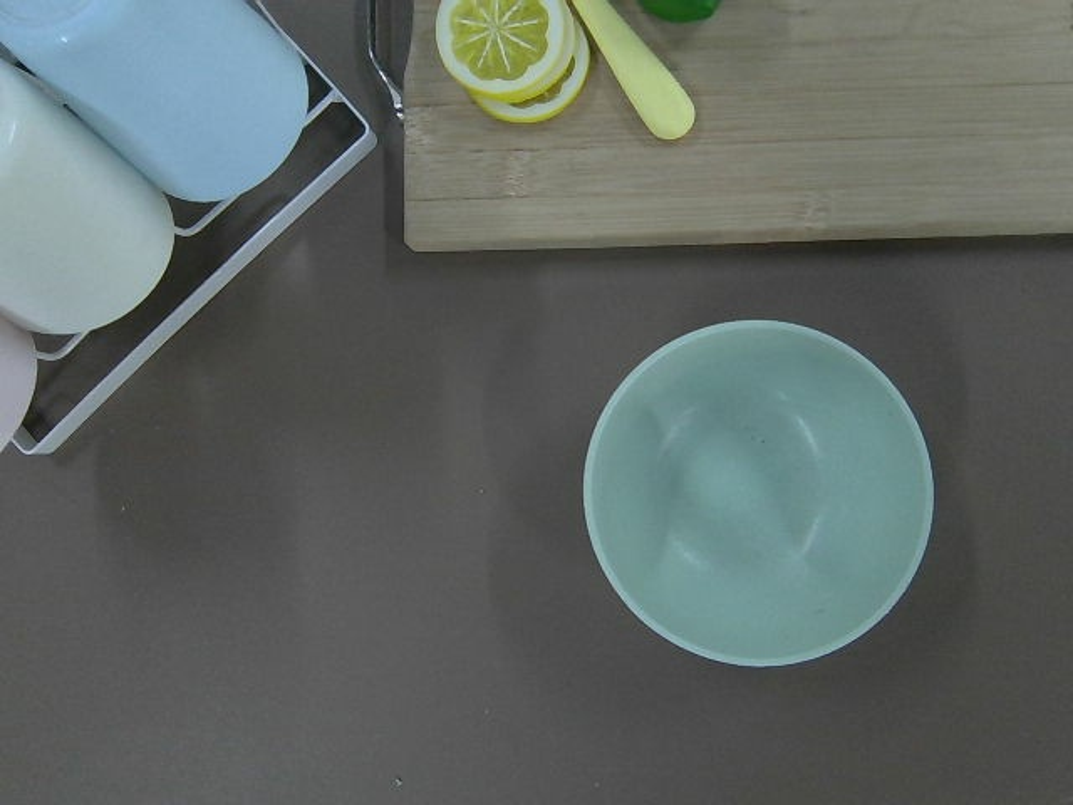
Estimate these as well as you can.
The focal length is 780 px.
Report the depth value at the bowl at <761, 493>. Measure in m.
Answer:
approximately 0.362 m
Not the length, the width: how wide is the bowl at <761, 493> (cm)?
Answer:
approximately 13.7 cm
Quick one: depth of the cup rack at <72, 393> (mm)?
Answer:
approximately 385 mm
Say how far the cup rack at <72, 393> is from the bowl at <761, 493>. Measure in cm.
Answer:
approximately 33.8 cm
